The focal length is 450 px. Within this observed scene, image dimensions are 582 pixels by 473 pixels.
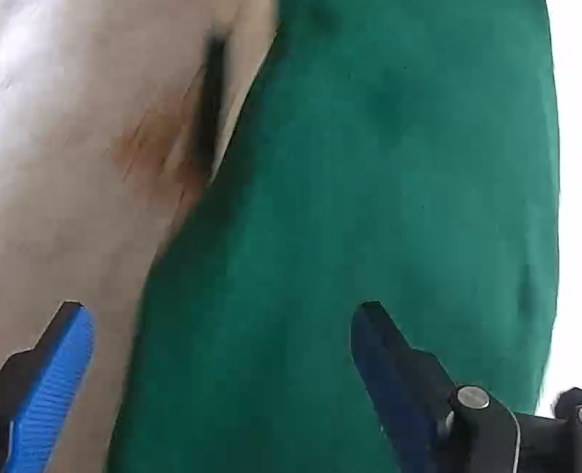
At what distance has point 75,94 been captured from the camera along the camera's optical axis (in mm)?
203

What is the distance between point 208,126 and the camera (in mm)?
223

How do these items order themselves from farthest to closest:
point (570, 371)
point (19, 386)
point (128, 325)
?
point (570, 371) > point (128, 325) > point (19, 386)

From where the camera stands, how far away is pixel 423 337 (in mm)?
168

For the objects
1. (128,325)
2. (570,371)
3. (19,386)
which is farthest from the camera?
(570,371)

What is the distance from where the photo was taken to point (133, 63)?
217 mm

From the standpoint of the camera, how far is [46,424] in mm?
74

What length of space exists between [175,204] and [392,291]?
4.40 inches

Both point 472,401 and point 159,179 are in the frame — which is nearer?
point 472,401

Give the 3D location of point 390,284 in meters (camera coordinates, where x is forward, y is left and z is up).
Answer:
(0.169, -0.039, -0.019)

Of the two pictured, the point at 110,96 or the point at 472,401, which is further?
the point at 110,96

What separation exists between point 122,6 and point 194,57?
5.6 centimetres

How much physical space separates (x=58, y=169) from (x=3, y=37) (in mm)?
91

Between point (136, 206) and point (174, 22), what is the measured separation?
11.1 centimetres

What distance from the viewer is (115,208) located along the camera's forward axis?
20.3 centimetres

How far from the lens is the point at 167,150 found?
0.216 meters

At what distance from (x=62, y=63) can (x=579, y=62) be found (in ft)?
1.416

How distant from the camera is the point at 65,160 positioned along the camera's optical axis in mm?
197

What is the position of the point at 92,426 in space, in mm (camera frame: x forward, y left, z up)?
(184, 90, -94)

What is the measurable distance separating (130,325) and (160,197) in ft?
0.211

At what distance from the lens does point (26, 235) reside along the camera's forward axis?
18.6cm

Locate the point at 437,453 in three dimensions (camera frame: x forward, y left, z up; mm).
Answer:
(71, -27, -39)

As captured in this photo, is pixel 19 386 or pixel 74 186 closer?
pixel 19 386
